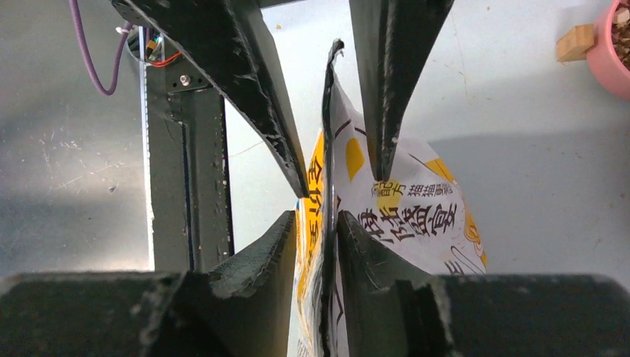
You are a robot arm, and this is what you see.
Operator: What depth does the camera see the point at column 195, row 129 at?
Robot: About 17.7 in.
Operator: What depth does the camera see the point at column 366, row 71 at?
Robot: About 4.5 in.
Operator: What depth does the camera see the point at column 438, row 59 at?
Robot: About 15.0 in.
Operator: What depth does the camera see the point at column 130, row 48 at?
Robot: About 18.8 in.
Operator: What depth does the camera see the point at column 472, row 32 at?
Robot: About 14.7 in.
